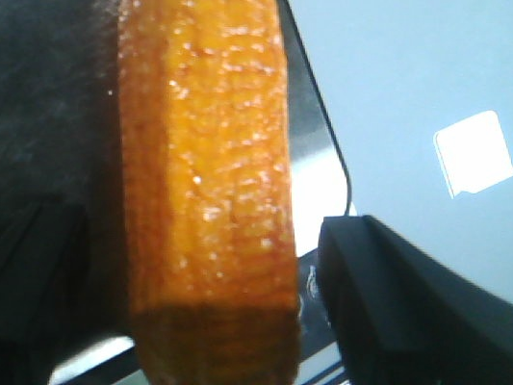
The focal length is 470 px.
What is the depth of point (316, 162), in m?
0.156
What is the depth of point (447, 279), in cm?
8.0
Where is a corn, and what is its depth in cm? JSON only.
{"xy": [214, 298], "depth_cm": 9.2}
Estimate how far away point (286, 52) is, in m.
0.154
